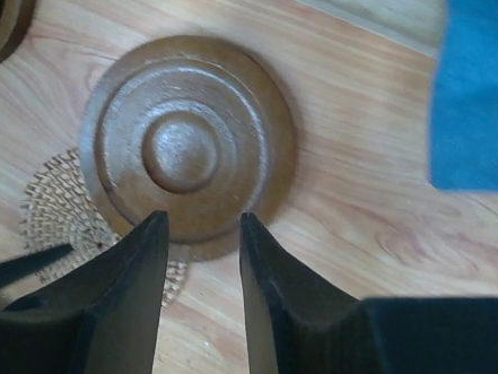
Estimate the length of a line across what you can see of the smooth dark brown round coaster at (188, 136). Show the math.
Real size ≈ 10.8 cm
Edge pixels: (87, 105), (290, 183)
Size in pixels = sqrt((290 - 87)^2 + (183 - 105)^2) = 217 px
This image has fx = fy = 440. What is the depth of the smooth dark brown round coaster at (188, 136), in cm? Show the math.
Depth = focal length * real size / size in pixels = 440 * 10.8 / 217 = 21.9 cm
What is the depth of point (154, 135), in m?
0.217
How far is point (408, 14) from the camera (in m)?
0.137
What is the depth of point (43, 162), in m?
0.255
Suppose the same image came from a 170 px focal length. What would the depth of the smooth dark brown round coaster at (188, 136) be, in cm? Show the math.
Depth = focal length * real size / size in pixels = 170 * 10.8 / 217 = 8.5 cm
